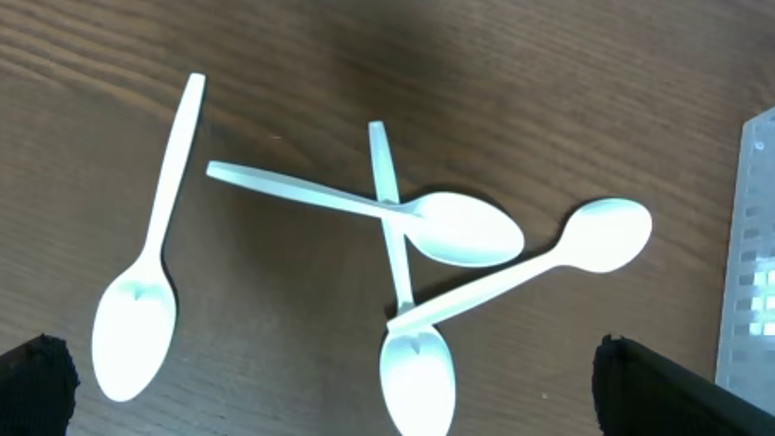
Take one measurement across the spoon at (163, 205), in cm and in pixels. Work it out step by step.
Real size ≈ 17.2 cm
Opposite edges: (115, 400), (196, 74)
Size in pixels = √((196 − 115)² + (400 − 74)²) = 336 px
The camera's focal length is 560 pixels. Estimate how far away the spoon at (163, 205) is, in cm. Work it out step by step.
Distance = focal length × real size / size in pixels = 560 × 17.2 / 336 = 28.7 cm
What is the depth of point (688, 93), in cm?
34.3
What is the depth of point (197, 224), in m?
0.29
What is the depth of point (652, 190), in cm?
32.2
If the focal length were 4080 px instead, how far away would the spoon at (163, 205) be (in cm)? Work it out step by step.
Distance = focal length × real size / size in pixels = 4080 × 17.2 / 336 = 208.9 cm
